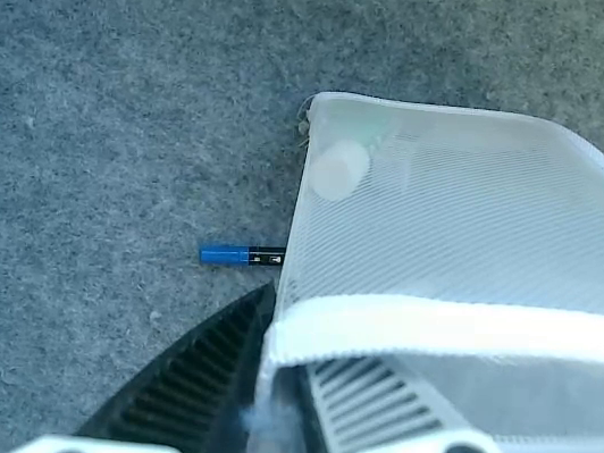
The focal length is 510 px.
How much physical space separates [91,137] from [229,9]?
0.321ft

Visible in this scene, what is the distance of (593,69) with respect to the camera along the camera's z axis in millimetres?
299

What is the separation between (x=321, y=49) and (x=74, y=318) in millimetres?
191

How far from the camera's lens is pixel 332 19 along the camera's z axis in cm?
27.6

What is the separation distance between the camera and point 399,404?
3.63 inches

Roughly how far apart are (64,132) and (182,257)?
0.086 m

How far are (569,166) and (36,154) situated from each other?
27.5 cm

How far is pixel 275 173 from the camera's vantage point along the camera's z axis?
10.78 inches

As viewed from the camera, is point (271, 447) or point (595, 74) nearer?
point (271, 447)

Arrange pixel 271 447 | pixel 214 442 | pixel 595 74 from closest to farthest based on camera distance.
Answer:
pixel 214 442, pixel 271 447, pixel 595 74

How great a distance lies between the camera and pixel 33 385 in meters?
0.259

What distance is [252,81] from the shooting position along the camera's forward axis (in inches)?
10.65

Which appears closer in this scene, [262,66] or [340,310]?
[340,310]

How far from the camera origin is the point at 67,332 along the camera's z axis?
0.260 metres

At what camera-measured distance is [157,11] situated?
0.262 meters

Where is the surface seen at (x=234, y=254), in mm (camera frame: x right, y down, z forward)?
(-35, 15, 268)

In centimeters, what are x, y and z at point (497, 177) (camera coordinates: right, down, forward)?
(9.9, -2.5, 26.2)

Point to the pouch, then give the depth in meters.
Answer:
(474,226), 0.243 meters
